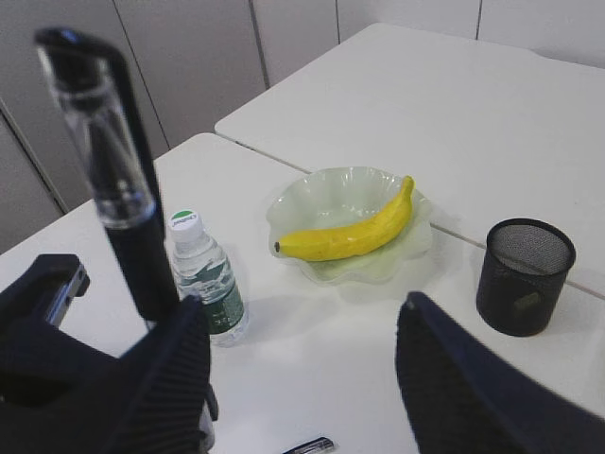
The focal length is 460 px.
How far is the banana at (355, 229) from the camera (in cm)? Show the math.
Real size ≈ 16.8 cm
Endpoints: (297, 258), (411, 203)
Size in the image = √((411 - 297)² + (258 - 203)²) = 127 px
Distance from the camera = focal length · real size / size in the image = 460 · 16.8 / 127 = 60.9 cm
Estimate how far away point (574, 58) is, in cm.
98.7
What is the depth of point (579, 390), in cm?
46.2
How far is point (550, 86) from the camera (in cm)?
90.3
